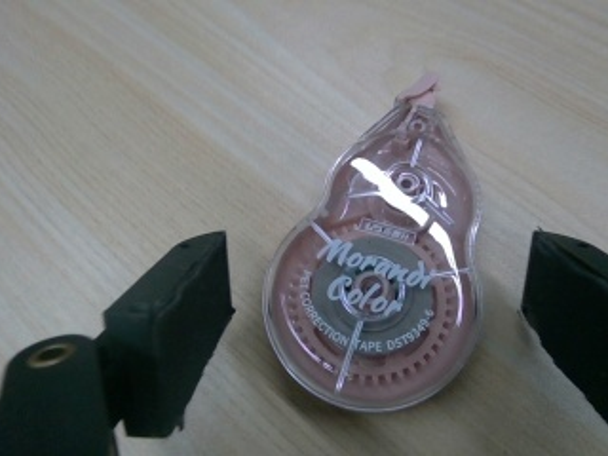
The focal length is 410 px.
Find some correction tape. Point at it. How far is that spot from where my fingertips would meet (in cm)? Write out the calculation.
Where the fingertips would meet: pixel (374, 251), depth ~ 11.2 cm
Correction tape: pixel (373, 303), depth ~ 9.2 cm
Forward = object depth - fingertip depth = 9.2 - 11.2 = -2.0 cm
Right of the fingertips ~ -0.2 cm
Down from the fingertips ~ 1.0 cm
Distance = sqrt(forward**2 + right**2 + down**2) = sqrt((-2.0)**2 + (-0.2)**2 + 1.0**2) = 2.2 cm
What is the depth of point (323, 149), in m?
0.128
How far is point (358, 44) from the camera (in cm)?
14.2
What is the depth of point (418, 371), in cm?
9.5
